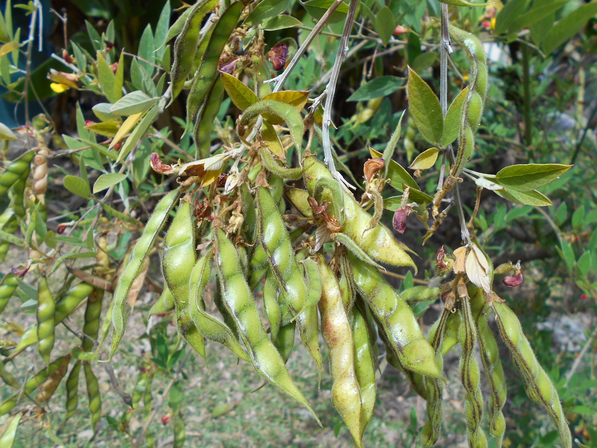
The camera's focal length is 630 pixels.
**Depth reading at the green seed pod at (x=250, y=318)? In millimetres, please.**
Maybe 245 mm.

**300 mm: is the green leaf at (x=529, y=176) farther than that from the camera? Reply YES or NO.**
NO

**How far into the scene is the yellow leaf at (x=288, y=100), counting from the camera? In millimetres, please.**
It's about 252 mm away.

**What's the distance from my viewpoint to the surface at (x=352, y=224)? In millimetres, please.**
Estimated at 254 mm.

**How far away does the surface at (x=253, y=323) sit from the point where this was shot? In millimetres, please.**
I'd estimate 245 mm.

